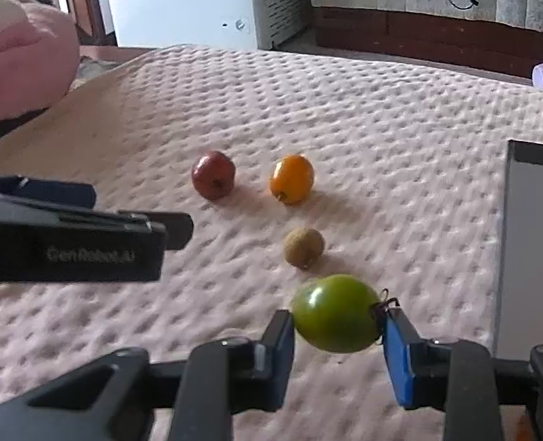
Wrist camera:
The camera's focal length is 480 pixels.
Question: Can you tell me which is farther away, point 505,353 or point 501,137?
Answer: Of point 505,353 and point 501,137, the one sitting further away is point 501,137.

Question: Find the depth of point 122,58. (Unit: centimeters) Roughly is fine.
Answer: Seen from the camera, point 122,58 lies at a depth of 68 centimetres.

Question: I want to know how far point 501,137 is from point 10,156. (Unit: centimeters) Roughly is fine.
Answer: The straight-line distance between point 501,137 and point 10,156 is 48 centimetres.

